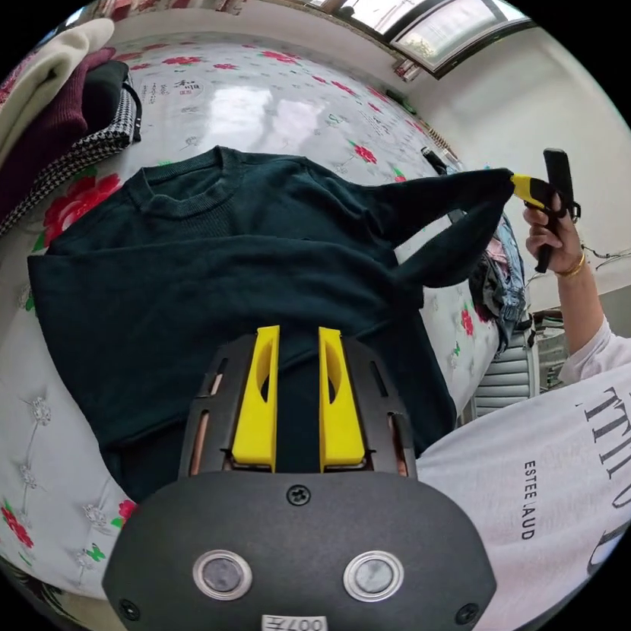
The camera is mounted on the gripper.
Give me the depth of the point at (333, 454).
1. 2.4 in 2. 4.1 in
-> 1
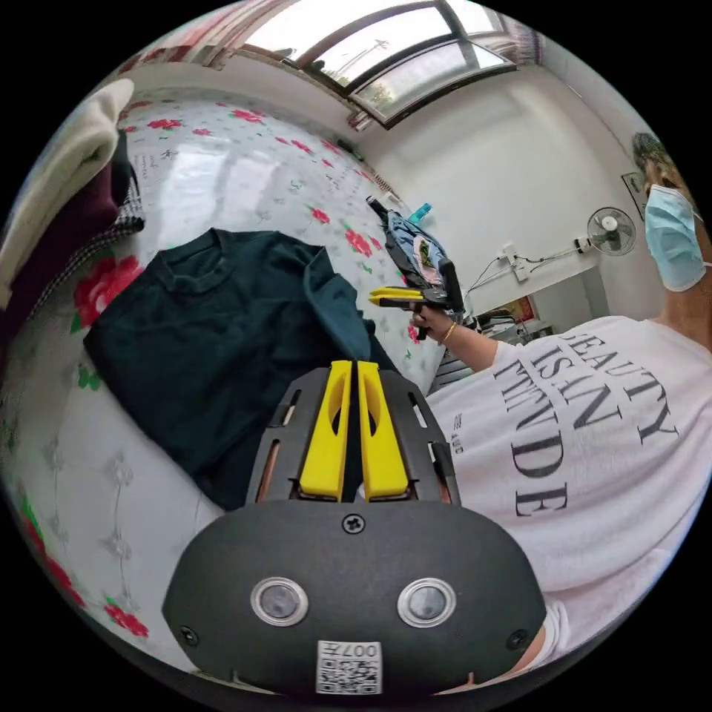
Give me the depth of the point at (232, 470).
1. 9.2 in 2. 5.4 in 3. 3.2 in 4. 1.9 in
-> 1
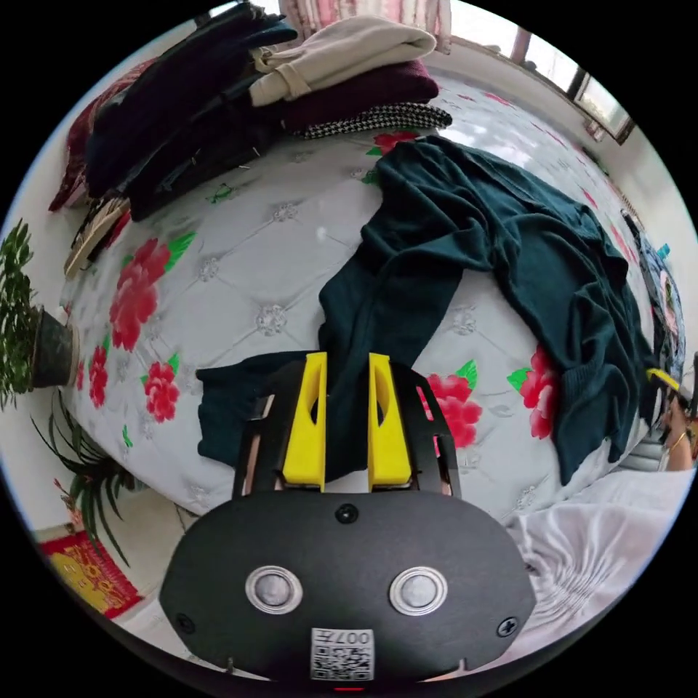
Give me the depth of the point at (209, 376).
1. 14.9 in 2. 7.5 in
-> 2
